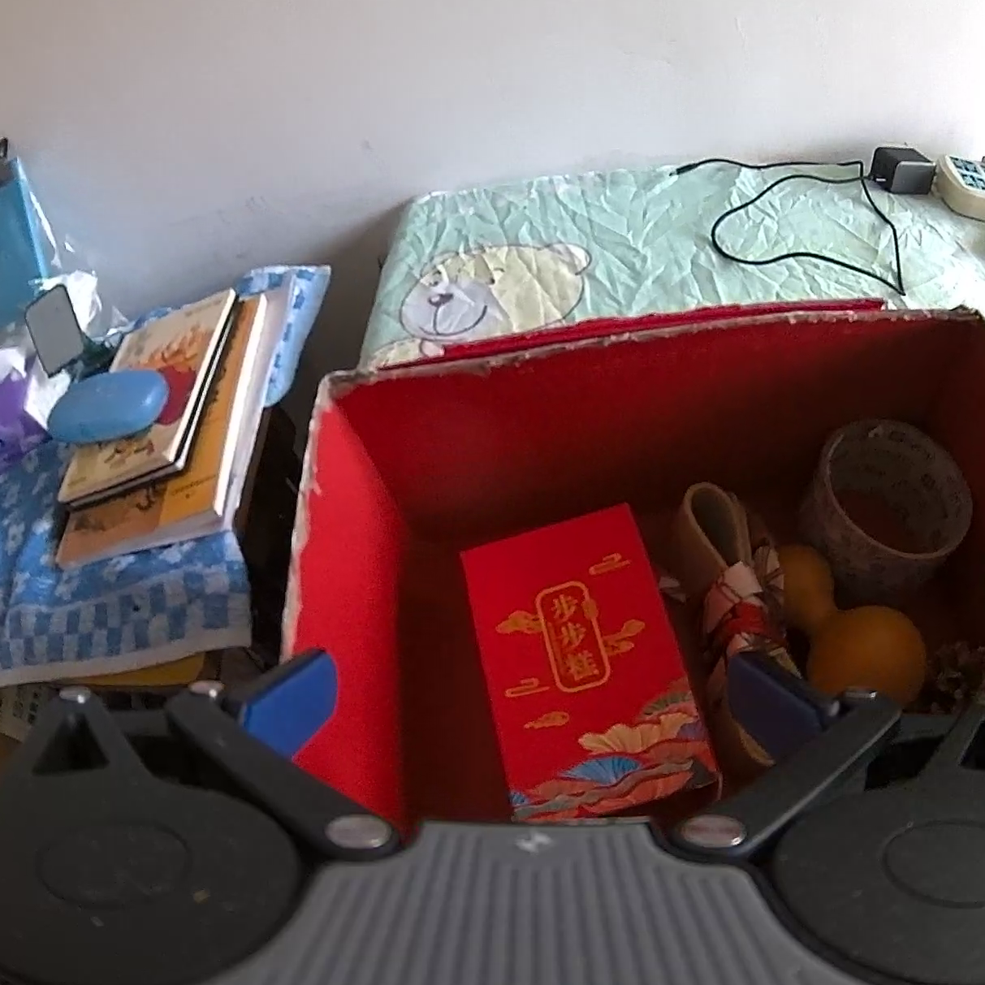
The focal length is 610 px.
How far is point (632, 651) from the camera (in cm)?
23.8
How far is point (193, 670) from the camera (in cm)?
32.7
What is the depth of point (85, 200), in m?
0.478
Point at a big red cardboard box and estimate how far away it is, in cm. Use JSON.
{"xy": [431, 461], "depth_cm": 27.4}
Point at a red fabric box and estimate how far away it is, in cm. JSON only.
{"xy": [589, 692], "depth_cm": 23.3}
